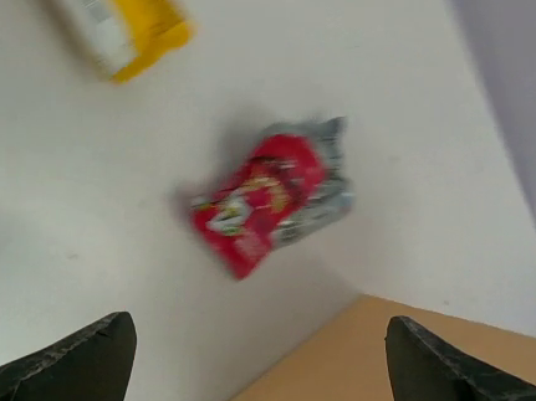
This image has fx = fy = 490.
[request] Within 2 in, is the end effector aimed at the yellow packet at (123, 18)? True or false?
[reply] false
[request] would 2.9 in of forward travel leave the gripper short of the yellow packet at (123, 18)
True or false?
[reply] true
